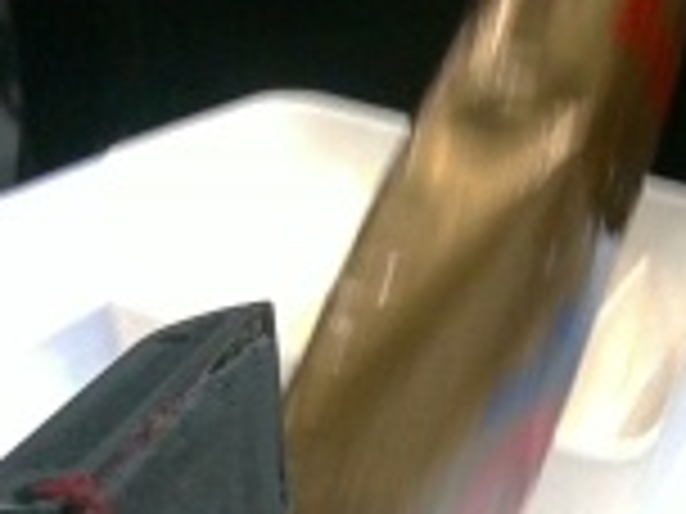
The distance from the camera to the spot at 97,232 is 0.556 m.
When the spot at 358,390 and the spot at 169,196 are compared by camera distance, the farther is the spot at 169,196.
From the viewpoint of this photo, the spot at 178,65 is 1.325 m away.
